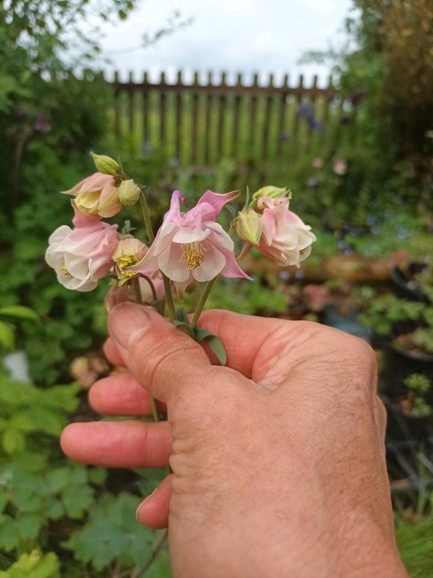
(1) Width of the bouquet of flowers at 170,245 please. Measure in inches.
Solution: 5.0 inches.
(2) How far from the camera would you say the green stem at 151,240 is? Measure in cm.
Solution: 34.4 centimetres.
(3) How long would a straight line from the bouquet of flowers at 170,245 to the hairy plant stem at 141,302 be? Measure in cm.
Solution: 4.6 centimetres.
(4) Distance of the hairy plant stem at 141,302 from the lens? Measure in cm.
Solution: 36.1 centimetres.
